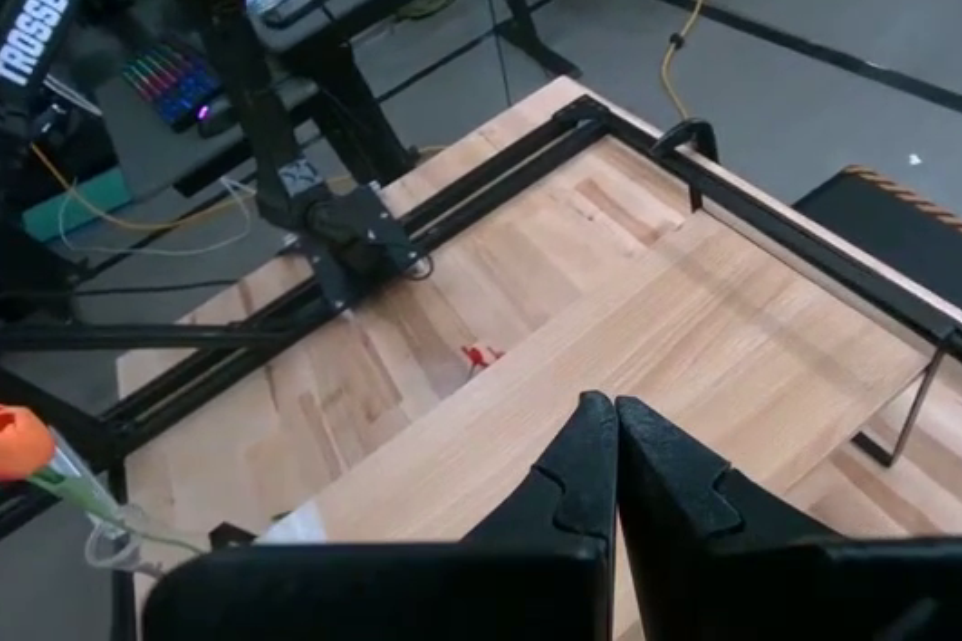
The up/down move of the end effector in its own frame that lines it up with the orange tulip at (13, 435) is 0.114 m down.
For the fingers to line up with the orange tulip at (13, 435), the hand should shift 0.307 m to the left.
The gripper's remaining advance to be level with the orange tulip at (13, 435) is 0.171 m.
